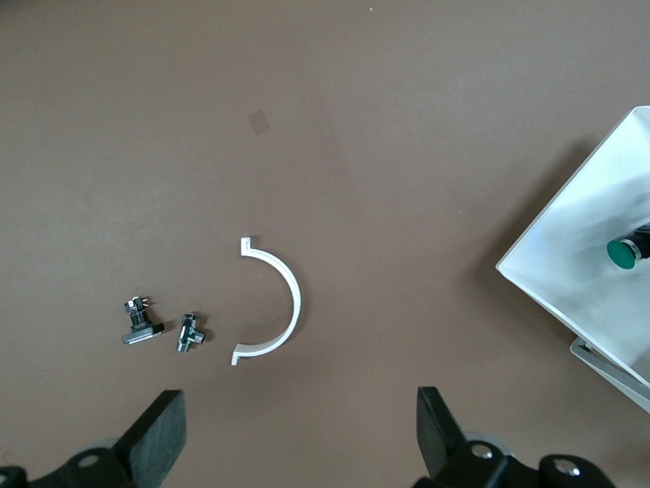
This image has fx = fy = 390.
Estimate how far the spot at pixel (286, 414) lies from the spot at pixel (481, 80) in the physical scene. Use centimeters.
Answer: Approx. 56.7 centimeters.
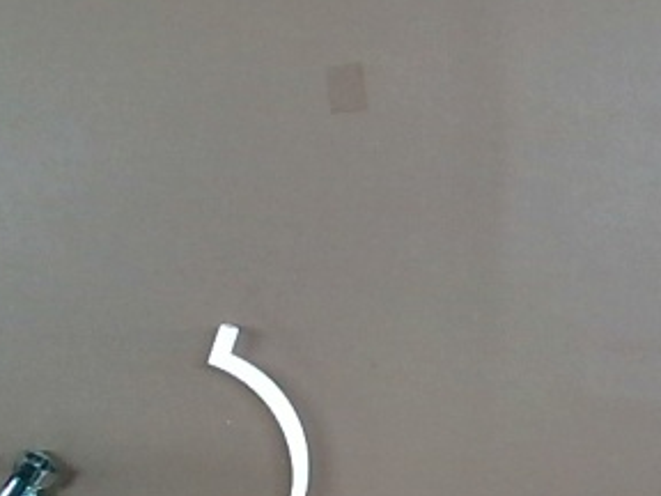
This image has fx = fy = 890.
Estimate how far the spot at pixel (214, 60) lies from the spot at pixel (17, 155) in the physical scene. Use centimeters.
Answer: Approx. 13.5 centimeters.
